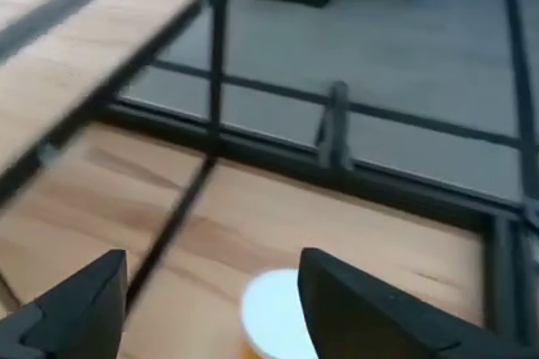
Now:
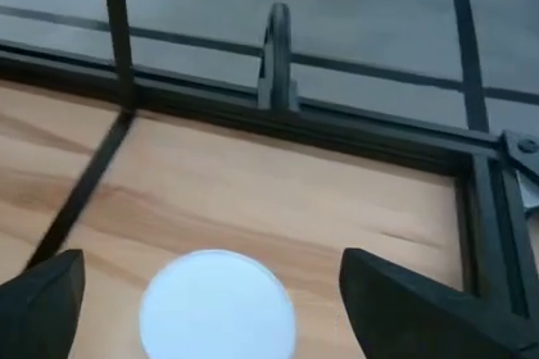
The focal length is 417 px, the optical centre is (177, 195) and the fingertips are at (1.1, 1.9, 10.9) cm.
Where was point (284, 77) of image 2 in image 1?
[341, 143]
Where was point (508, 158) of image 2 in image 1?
[526, 221]
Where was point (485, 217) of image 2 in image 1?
[500, 267]
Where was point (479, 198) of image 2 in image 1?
[497, 251]
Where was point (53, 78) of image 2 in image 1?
[153, 128]
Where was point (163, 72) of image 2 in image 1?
[243, 131]
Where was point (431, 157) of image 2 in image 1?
[461, 215]
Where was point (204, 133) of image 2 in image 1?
[272, 181]
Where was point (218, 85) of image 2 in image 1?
[287, 144]
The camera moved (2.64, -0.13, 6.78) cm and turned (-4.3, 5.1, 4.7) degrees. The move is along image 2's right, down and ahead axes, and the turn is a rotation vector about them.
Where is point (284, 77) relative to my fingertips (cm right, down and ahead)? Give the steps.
Match in image 1: (341, 143)
Lens distortion: small
With the camera's turn undone = (341, 143) rotated by (4.3, -5.1, -4.7) degrees = (295, 101)
Parallax in y = 101 − 77 = 24 px
Pixels from centre = 101 − 195 = -94 px
Depth = (focal length × move down − pixels from centre × move ahead) / parallax = (417 × (-0.13) − (-94) × 6.78) / 24 = (-54.21 − (-637.32)) / 24 = 583.11 / 24 = 24.3 cm
Right of the camera = (x − centre x) × depth / focal length = (284 − 177) × 24.3 / 417 = 6.2 cm
Down from the camera = (y − centre y) × depth / focal length = (77 − 195) × 24.3 / 417 = -6.9 cm
Offset = (right, down, depth) − fingertips = (6.2, -6.9, 24.3) − (1.1, 1.9, 10.9) = (5.1, -8.8, 13.4) cm
Would closing now pinch that exact spot? no
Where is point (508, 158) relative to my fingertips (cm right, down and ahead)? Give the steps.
Match in image 1: (526, 221)
Lens distortion: small
With the camera's turn undone = (526, 221) rotated by (4.3, -5.1, -4.7) degrees = (467, 164)
Parallax in x = 467 − 508 = -41 px
Pixels from centre = 467 − 177 = 290 px
Depth = (focal length × move right − pixels from centre × move ahead) / parallax = (417 × 2.64 − 290 × 6.78) / (-41) = (1100.88 − 1966.2) / (-41) = -865.32 / (-41) = 21.1 cm
Right of the camera ≈ 16.9 cm
Down from the camera ≈ -1.9 cm
Offset = (right, down, depth) − fingertips = (16.9, -1.9, 21.1) − (1.1, 1.9, 10.9) = (15.8, -3.8, 10.2) cm
Would closing now pinch that exact spot? no
